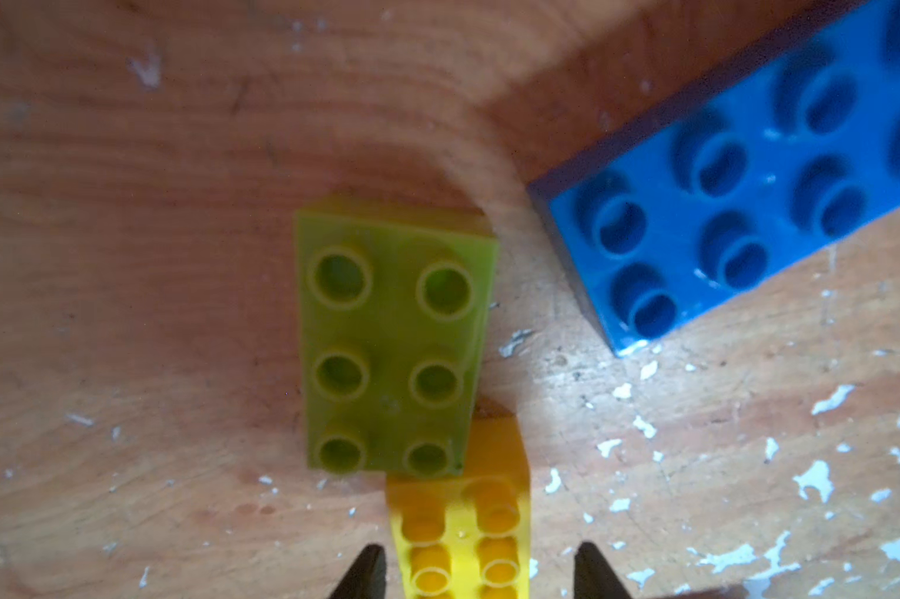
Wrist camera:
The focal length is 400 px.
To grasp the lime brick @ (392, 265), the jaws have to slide left.
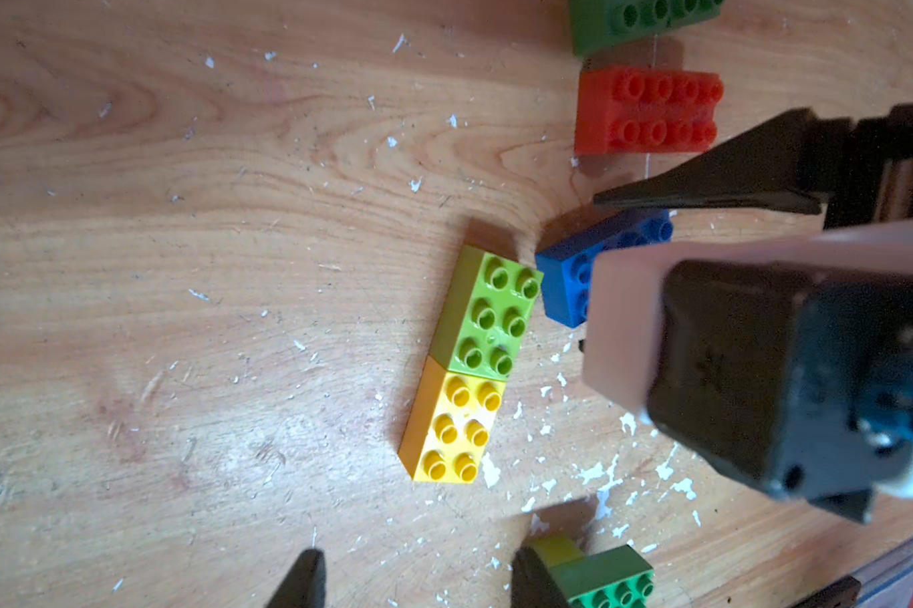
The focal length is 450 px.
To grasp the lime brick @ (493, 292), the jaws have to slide right.
